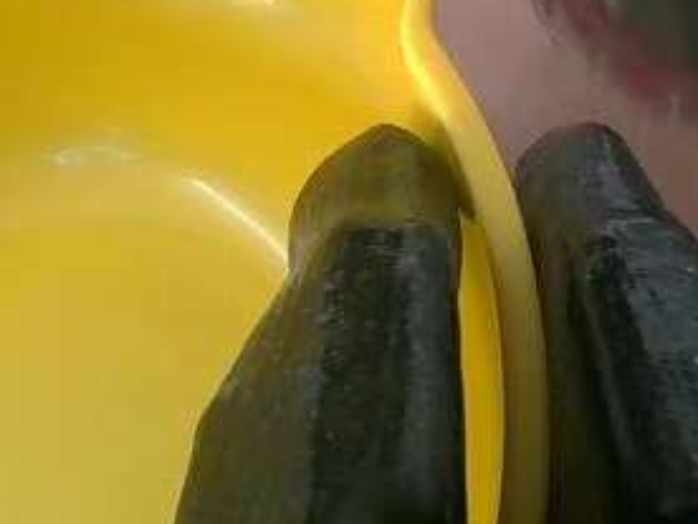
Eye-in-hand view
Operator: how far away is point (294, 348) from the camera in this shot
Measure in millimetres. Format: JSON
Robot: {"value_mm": 67}
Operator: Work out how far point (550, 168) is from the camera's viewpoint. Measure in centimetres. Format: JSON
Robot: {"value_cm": 8.6}
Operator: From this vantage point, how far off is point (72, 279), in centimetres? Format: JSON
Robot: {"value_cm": 14.3}
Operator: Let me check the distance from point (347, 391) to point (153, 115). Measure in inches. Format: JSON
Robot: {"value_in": 3.5}
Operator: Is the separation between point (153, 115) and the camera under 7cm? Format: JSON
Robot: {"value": false}
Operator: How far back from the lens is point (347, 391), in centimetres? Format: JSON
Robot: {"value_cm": 6.2}
